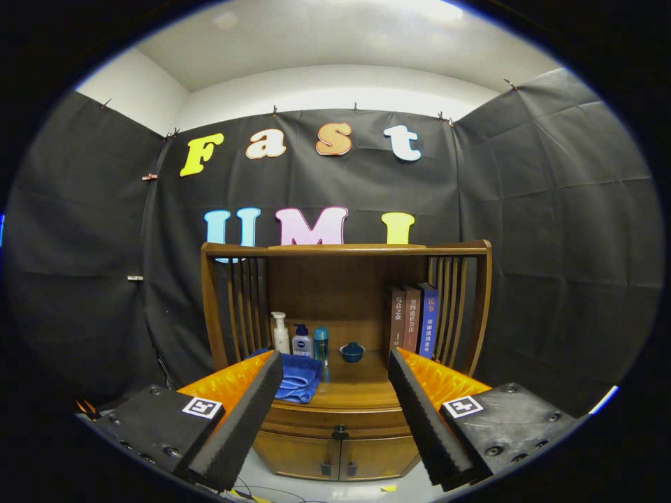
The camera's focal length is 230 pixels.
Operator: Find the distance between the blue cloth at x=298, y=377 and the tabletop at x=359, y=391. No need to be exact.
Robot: 152mm
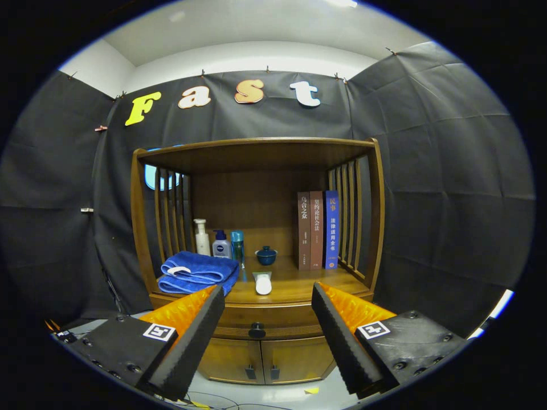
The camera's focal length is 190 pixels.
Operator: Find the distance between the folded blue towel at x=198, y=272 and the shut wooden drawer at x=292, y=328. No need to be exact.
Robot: 266mm
